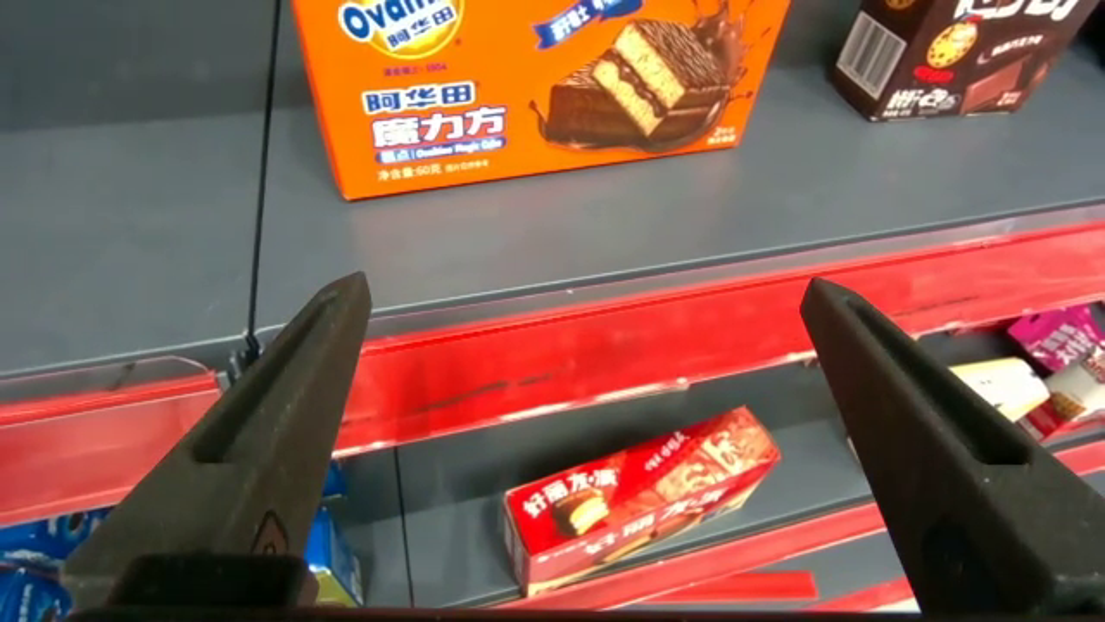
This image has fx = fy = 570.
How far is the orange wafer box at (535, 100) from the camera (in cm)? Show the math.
Physical size ≈ 17.7 cm
Edge pixels: (315, 100), (753, 100)
Apparent size = 753 - 315 = 438 px
Depth = focal length · physical size / apparent size = 570 · 17.7 / 438 = 23.0 cm
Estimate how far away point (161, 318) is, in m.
0.19
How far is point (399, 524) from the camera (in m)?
0.55
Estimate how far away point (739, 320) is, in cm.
22.6
